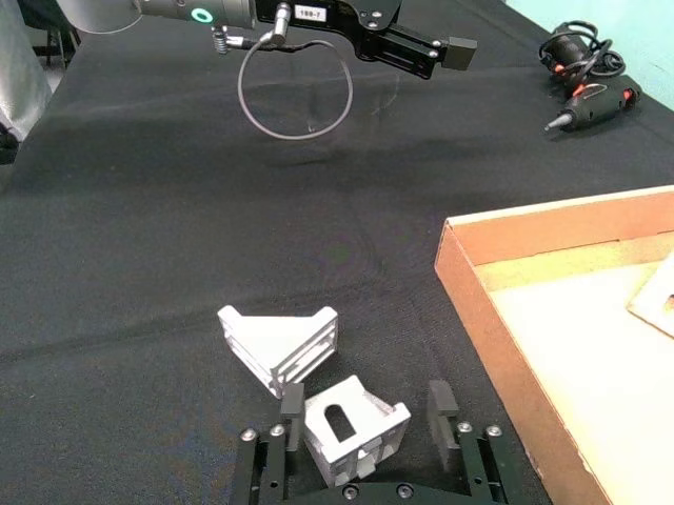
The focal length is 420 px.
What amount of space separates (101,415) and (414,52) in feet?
0.88

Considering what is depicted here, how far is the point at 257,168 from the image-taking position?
0.33 meters

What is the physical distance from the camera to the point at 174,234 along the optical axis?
27.4 cm

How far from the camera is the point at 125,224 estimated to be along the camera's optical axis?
0.28 m

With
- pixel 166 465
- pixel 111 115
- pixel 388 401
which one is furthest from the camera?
pixel 111 115

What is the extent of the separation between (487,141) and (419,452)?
273 millimetres

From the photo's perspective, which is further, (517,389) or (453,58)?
(453,58)

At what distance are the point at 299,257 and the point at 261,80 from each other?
0.819ft

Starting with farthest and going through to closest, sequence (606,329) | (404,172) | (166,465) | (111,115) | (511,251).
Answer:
(111,115)
(404,172)
(511,251)
(606,329)
(166,465)

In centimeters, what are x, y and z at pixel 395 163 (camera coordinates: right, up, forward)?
(4.7, 7.2, 33.3)

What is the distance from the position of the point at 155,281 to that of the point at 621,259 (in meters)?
0.29

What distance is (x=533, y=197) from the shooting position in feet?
1.02

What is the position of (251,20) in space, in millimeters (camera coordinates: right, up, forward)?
(-58, 159, 280)

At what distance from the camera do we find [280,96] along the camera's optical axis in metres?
0.40

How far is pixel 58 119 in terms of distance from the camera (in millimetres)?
368

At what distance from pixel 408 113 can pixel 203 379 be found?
29.8 cm

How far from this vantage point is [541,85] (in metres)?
0.43

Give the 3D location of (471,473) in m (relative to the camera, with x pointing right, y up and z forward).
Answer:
(0.039, -0.064, 0.119)

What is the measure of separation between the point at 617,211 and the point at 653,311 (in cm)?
6.4

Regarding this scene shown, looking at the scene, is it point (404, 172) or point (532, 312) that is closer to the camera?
point (532, 312)

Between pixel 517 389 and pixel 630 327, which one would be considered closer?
pixel 517 389

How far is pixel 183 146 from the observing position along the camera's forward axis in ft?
1.12

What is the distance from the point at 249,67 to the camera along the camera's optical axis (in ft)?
1.46
